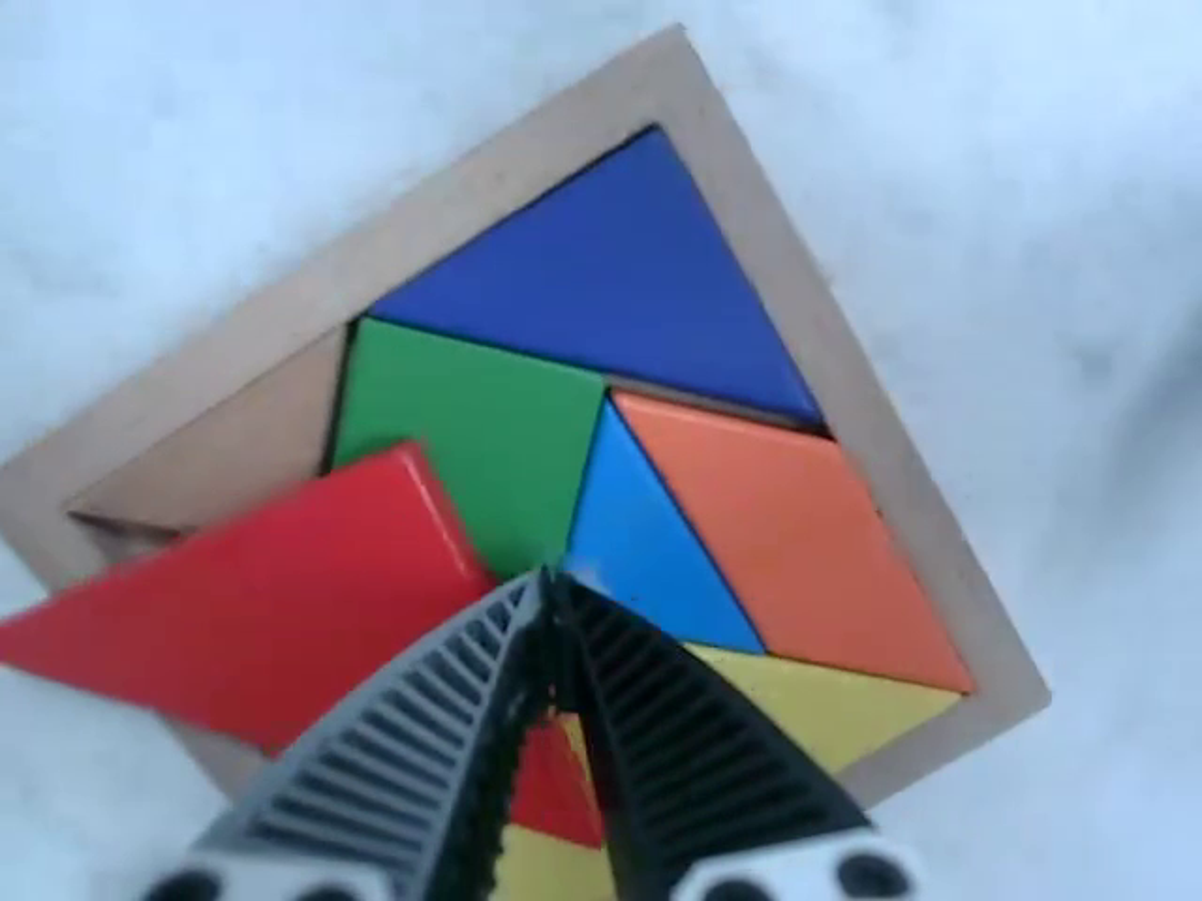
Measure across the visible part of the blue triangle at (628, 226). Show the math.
Actual size ~ 3.4 cm
Opposite edges: (594, 368), (653, 127)
Apparent size = sqrt((653 - 594)**2 + (368 - 127)**2) = 248 px
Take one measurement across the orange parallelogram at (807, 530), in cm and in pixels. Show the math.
Actual size ~ 2.6 cm
Opposite edges: (726, 581), (870, 492)
Apparent size = sqrt((870 - 726)**2 + (581 - 492)**2) = 169 px
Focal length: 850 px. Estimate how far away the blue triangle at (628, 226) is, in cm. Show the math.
Distance from the camera = focal length * actual size / apparent size = 850 * 3.4 / 248 = 11.7 cm
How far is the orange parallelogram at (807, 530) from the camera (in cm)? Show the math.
Distance from the camera = focal length * actual size / apparent size = 850 * 2.6 / 169 = 13.1 cm
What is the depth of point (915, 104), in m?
0.127
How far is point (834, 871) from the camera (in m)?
0.076
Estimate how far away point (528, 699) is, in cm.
11.0
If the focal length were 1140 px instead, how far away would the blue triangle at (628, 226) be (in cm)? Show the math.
Distance from the camera = focal length * actual size / apparent size = 1140 * 3.4 / 248 = 15.6 cm
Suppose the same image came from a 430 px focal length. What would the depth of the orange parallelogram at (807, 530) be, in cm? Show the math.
Distance from the camera = focal length * actual size / apparent size = 430 * 2.6 / 169 = 6.6 cm
